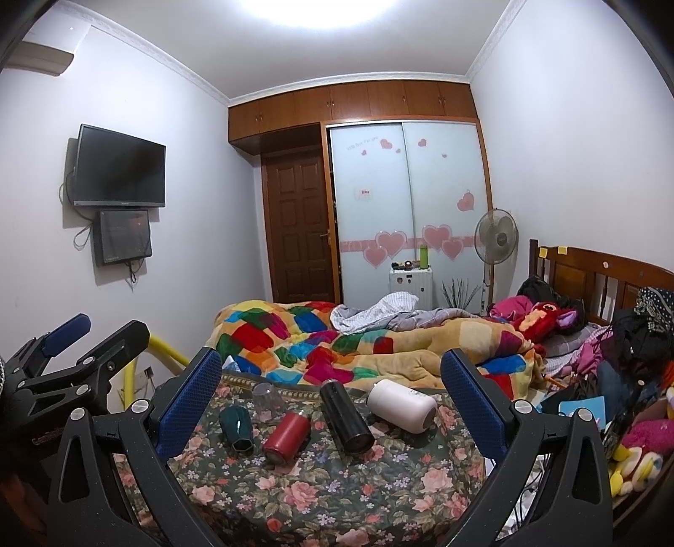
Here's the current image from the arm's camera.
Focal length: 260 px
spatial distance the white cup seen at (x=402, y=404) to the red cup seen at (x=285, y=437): 0.227 m
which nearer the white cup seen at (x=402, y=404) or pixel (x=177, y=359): the white cup seen at (x=402, y=404)
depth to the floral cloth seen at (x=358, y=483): 0.338 m
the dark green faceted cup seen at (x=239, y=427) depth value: 0.437 m
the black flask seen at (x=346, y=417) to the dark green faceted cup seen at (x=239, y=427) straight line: 0.214 m
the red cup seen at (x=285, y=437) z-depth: 0.409 m
